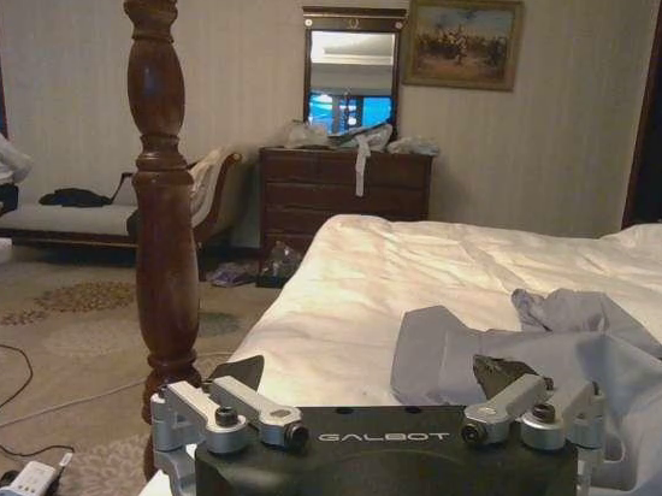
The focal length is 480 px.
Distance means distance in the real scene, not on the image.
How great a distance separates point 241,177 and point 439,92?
161.9cm

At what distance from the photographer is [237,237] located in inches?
151.38

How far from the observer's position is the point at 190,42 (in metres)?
3.63

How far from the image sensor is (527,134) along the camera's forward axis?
3.59 m

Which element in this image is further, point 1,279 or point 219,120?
point 219,120

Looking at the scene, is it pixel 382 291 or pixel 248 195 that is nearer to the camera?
pixel 382 291

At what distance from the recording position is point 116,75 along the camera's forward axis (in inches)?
145.83

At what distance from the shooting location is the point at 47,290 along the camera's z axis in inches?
110.87

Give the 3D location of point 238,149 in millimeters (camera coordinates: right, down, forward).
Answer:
(-582, -622, 3034)

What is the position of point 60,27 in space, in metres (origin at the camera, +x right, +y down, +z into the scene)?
(-2.058, -1.684, 3.673)

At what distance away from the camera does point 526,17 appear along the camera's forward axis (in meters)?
3.43

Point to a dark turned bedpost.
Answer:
(163, 202)

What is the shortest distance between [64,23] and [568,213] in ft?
13.63

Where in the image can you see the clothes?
(486, 336)

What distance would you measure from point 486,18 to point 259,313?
268.3 centimetres

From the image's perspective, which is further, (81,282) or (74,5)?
(74,5)

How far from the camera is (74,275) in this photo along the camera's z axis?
3.15 meters

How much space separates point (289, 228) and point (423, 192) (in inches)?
37.54

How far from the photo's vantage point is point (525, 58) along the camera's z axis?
3487 mm
